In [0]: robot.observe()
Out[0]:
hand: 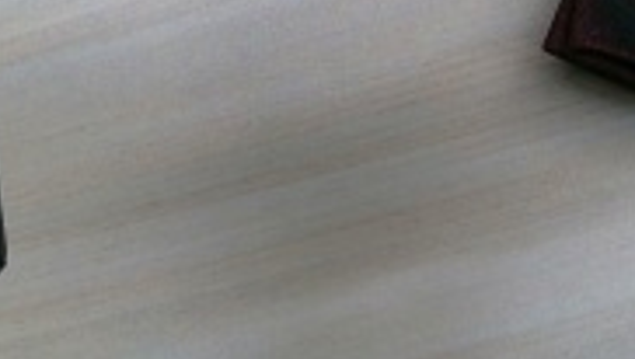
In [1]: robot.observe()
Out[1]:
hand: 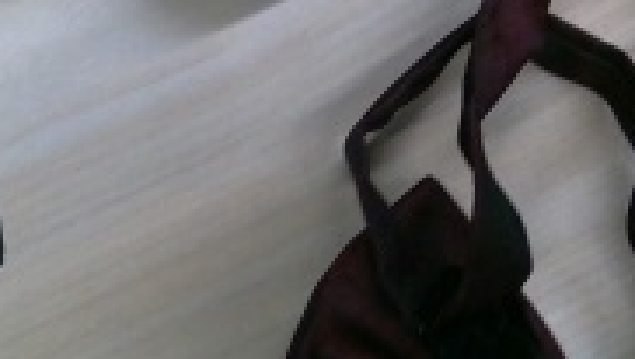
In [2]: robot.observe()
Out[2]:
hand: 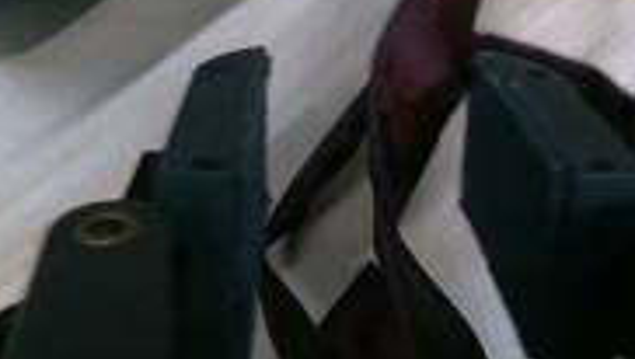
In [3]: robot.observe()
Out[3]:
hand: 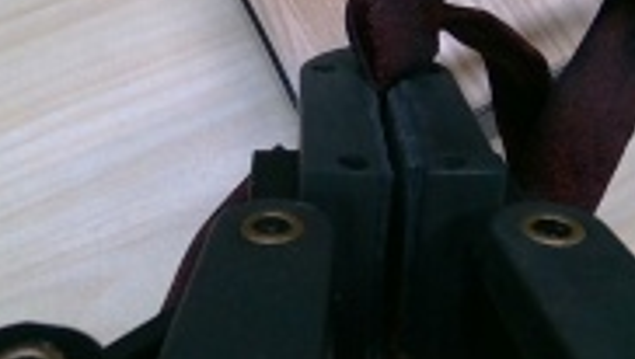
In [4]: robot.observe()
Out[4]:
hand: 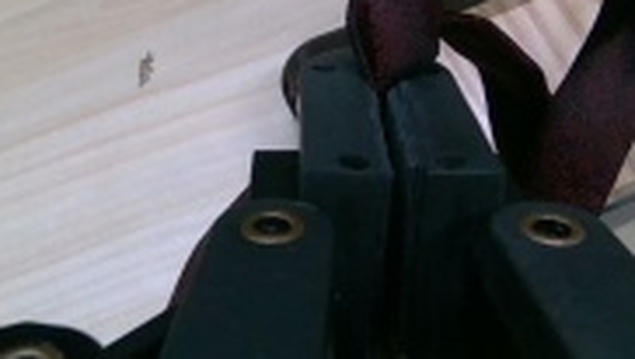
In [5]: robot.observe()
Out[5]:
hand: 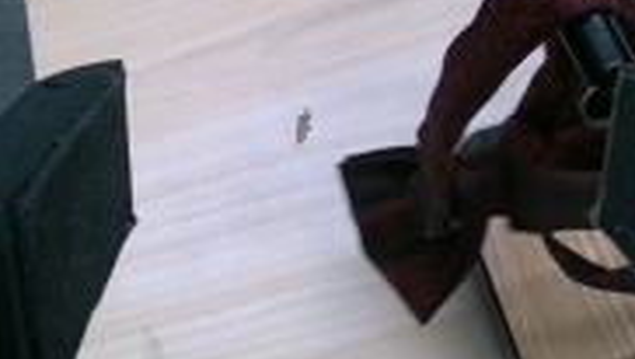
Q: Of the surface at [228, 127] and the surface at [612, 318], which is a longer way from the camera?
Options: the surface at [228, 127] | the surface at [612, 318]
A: the surface at [228, 127]
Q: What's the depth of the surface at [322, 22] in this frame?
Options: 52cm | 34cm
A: 34cm
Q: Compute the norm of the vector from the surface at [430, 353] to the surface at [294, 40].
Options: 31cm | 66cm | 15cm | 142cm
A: 15cm
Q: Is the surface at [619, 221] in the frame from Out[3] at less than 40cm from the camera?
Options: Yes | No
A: Yes
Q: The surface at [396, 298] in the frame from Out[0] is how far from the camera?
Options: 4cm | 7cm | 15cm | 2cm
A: 15cm
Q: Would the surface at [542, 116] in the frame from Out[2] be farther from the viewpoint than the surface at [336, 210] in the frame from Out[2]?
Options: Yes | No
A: No
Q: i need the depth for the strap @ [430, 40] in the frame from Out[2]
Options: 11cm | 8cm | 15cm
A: 11cm
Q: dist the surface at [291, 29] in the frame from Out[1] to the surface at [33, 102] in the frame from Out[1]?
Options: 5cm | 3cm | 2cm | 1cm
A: 5cm
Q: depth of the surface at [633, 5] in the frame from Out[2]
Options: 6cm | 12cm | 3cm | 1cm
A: 12cm
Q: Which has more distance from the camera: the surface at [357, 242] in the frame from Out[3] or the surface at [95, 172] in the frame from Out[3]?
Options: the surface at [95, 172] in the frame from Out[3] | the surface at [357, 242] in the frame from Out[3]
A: the surface at [95, 172] in the frame from Out[3]
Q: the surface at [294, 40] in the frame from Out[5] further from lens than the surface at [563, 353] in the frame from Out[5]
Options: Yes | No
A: Yes
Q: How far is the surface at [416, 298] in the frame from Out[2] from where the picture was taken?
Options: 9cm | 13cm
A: 9cm
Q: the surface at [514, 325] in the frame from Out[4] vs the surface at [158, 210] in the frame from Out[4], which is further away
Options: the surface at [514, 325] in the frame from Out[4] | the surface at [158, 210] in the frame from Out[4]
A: the surface at [158, 210] in the frame from Out[4]
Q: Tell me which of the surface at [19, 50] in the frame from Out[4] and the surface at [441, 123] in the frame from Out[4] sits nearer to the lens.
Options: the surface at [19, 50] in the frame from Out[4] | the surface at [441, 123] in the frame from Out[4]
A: the surface at [441, 123] in the frame from Out[4]
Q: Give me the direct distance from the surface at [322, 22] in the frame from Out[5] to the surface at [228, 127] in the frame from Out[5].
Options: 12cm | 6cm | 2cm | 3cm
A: 6cm
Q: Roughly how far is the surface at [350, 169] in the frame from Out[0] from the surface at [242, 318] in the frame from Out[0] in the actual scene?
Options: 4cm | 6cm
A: 4cm
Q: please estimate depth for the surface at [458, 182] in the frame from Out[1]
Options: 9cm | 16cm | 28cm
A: 16cm
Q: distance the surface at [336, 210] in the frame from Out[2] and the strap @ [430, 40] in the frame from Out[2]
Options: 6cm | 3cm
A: 3cm
